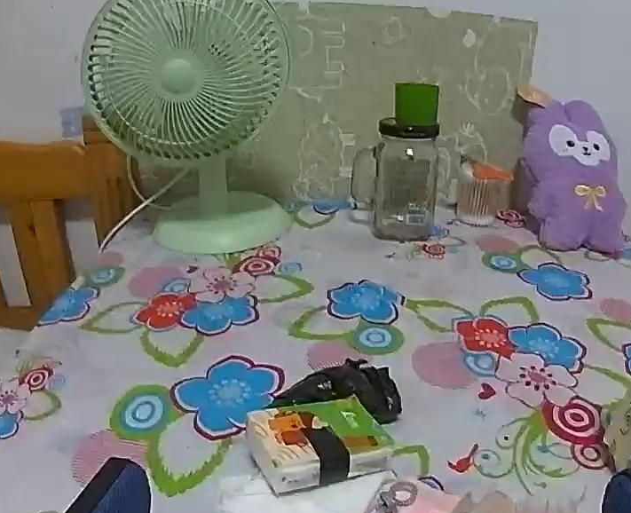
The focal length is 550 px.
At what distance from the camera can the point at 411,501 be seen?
0.285 meters

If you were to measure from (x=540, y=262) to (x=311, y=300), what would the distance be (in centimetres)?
27.9

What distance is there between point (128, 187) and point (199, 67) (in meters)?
0.312

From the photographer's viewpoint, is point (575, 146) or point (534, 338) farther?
point (575, 146)

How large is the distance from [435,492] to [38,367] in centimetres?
33.4

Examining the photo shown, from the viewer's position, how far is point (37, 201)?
771 millimetres

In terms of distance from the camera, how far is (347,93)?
730 millimetres

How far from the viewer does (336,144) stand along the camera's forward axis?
2.487 ft

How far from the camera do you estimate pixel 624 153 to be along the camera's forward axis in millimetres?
728

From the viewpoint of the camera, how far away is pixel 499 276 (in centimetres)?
57.1

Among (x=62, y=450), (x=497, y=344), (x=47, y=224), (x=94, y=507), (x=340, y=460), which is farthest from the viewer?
(x=47, y=224)

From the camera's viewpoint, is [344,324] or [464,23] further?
[464,23]

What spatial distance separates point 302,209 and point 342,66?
205 mm

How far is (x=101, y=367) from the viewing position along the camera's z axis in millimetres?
425

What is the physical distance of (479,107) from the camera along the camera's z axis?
72.5cm

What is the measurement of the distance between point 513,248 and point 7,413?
57.5cm

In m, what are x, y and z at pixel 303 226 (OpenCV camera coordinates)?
(-0.016, -0.038, 0.697)

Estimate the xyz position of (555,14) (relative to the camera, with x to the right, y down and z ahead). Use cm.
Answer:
(32.2, -34.6, 65.7)

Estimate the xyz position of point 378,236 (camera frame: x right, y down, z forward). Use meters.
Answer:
(0.076, -0.024, 0.665)

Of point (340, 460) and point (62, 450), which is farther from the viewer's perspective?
point (62, 450)

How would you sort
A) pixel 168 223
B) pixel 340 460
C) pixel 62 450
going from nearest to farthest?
pixel 340 460
pixel 62 450
pixel 168 223

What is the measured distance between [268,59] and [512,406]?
39.2 cm

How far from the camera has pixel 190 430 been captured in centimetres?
36.0
